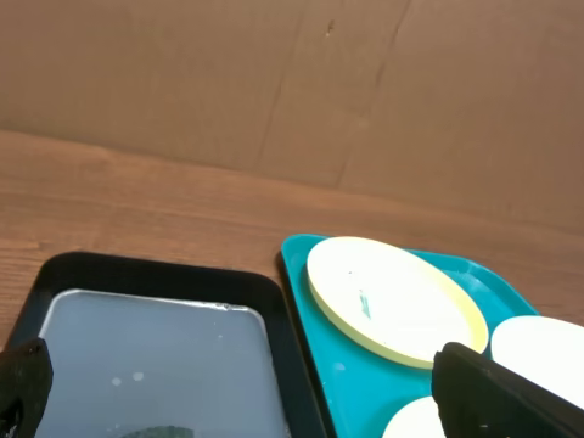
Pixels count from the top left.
Q1. Can you tell me if the yellow-green rimmed plate at 394,298 is right or left of the turquoise tray at 298,298 in this shot?
A1. right

Q2. Which sideways direction should the gripper take to line up with the black-edged tray at 157,353?
A2. left

Q3. Is the yellow-green rimmed plate at 394,298 closer to the camera than the black-edged tray at 157,353? Answer closer if so, farther if not.
A3. farther

